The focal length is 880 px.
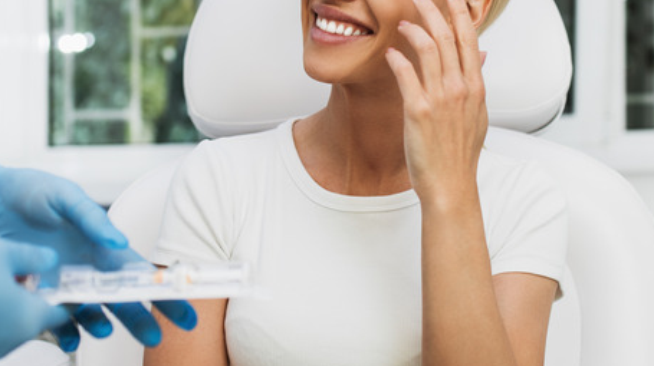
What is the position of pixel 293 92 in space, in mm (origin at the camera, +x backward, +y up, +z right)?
(-1193, 123, -45)

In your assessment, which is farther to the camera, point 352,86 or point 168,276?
point 352,86

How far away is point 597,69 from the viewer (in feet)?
6.64

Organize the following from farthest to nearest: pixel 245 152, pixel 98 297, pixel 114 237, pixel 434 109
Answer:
1. pixel 245 152
2. pixel 434 109
3. pixel 114 237
4. pixel 98 297

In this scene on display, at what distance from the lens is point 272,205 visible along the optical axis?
106cm

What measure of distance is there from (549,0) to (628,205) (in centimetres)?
29

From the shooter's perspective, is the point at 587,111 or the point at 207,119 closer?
the point at 207,119

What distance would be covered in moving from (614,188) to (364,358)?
0.40 m

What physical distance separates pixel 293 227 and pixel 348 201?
0.07 m

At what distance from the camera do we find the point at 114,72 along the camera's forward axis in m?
2.16

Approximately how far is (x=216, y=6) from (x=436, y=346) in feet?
1.81

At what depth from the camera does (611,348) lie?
3.47ft

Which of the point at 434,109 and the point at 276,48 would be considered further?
the point at 276,48

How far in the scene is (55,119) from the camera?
2.13 metres

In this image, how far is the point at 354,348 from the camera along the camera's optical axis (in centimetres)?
98

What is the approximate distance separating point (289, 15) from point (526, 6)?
12.5 inches

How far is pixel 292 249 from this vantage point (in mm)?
1028

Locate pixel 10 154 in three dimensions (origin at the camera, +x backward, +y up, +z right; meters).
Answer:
(-1.98, 0.06, -0.71)

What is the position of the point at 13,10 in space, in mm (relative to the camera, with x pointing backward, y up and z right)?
(-1963, 387, -703)

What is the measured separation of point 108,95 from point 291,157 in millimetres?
1202

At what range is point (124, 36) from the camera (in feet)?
7.05

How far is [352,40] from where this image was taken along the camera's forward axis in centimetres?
101

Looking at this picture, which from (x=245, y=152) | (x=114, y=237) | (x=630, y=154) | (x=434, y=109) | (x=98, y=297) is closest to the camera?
(x=98, y=297)
